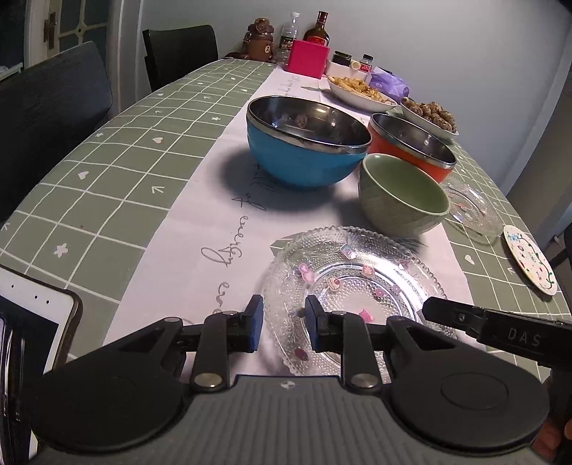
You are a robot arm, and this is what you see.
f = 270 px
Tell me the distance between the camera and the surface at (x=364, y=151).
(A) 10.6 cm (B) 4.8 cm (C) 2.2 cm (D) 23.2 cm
(D)
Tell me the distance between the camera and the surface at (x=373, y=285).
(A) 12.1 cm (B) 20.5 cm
(B)
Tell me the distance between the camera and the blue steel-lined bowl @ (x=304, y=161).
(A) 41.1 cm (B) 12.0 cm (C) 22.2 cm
(C)
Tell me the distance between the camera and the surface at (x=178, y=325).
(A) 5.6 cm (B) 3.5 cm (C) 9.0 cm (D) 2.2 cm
(C)
